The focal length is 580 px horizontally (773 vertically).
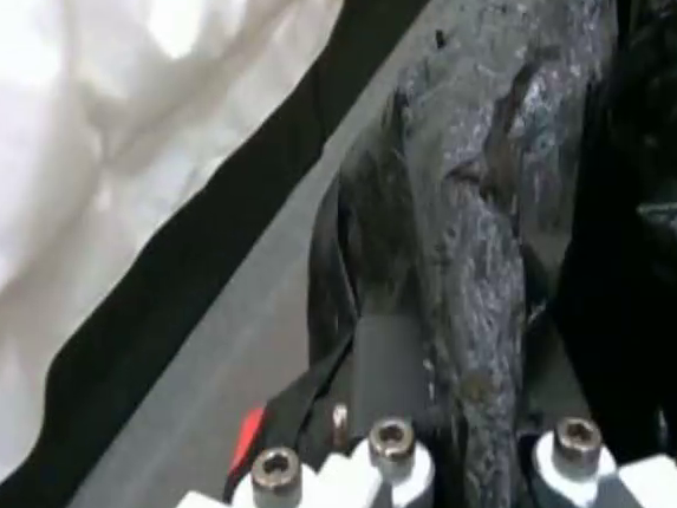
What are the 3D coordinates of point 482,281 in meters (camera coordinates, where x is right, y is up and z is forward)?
(0.024, -0.003, 0.095)

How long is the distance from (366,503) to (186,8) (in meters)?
0.244

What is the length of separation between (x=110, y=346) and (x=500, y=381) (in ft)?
1.002

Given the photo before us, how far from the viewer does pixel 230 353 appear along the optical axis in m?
0.427

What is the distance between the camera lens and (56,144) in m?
0.238

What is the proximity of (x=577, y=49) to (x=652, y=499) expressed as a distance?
6.8 centimetres

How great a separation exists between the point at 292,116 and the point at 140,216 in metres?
0.207

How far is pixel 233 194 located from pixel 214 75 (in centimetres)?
12.5

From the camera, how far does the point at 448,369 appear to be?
0.095 meters

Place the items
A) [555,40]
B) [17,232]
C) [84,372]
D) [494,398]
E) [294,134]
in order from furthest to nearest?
[294,134] → [84,372] → [17,232] → [555,40] → [494,398]

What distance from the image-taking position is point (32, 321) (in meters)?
0.256

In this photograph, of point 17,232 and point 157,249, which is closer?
point 17,232

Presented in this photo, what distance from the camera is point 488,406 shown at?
3.51 inches

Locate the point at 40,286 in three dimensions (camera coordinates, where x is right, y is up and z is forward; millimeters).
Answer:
(-123, -11, 254)

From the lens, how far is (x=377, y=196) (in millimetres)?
140

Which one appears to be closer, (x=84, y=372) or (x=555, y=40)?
(x=555, y=40)

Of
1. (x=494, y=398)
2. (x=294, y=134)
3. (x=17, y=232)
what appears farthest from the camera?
(x=294, y=134)

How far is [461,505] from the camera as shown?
88mm

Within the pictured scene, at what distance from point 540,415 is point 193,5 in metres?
0.244

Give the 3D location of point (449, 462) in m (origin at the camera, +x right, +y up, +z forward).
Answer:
(0.018, -0.026, 0.092)

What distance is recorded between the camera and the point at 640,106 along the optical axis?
0.160m

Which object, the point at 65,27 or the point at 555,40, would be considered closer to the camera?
the point at 555,40

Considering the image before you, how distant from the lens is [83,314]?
0.975ft
